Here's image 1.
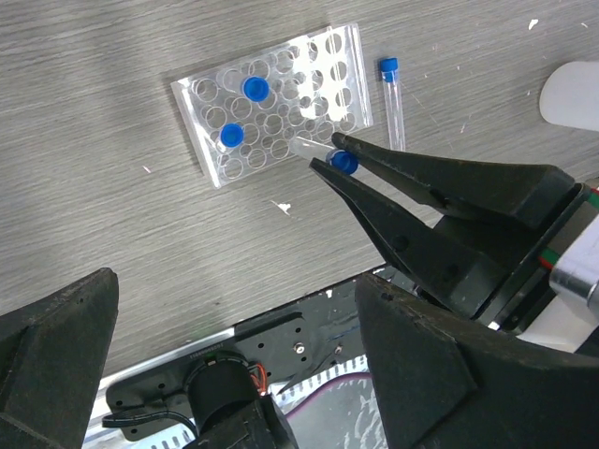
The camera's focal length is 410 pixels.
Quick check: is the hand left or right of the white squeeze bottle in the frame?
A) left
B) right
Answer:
A
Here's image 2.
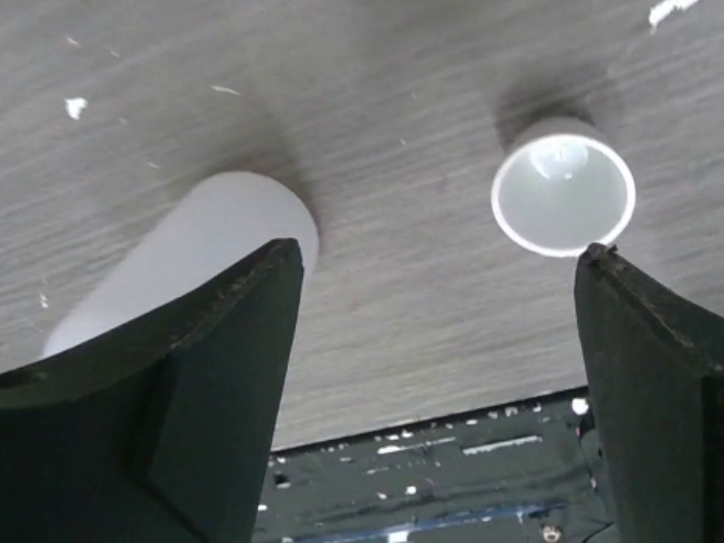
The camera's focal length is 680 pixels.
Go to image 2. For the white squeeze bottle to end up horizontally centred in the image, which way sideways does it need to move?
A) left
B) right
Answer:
B
